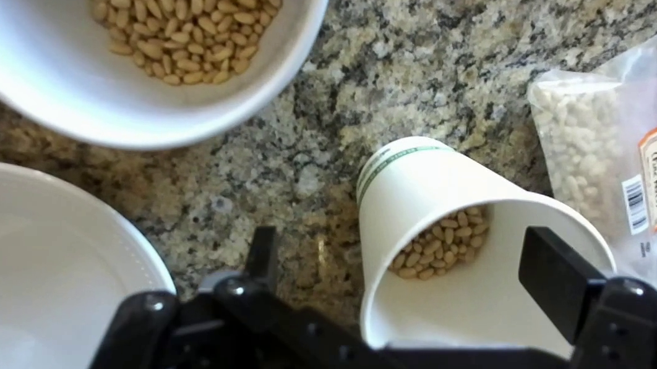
Input: How far is the surface at (574,69) to the surface at (226,147)?
A. 57 millimeters
B. 335 millimeters
C. 185 millimeters
D. 102 millimeters
Output: C
Input: Which sits further from the lens, the surface at (226,147) or the surface at (269,322)?
A. the surface at (226,147)
B. the surface at (269,322)
Output: A
Input: How far is the surface at (59,34) from where the picture was taken?
A. 418 millimeters
B. 174 millimeters
C. 112 millimeters
D. 270 millimeters
Output: B
Input: which of the surface at (16,350) and the surface at (542,347) does the camera see from farther away
A. the surface at (16,350)
B. the surface at (542,347)
Output: A
Input: Distance of the surface at (589,350) from the lens?
A. 21 millimeters
B. 87 millimeters
C. 43 millimeters
Output: B
Input: Does the surface at (574,69) lie beyond 400 millimeters of the camera?
A. Yes
B. No
Output: B
Input: What is the true 3D distance from the surface at (589,350) to the surface at (16,350)?
A. 554 millimeters
B. 311 millimeters
Output: B
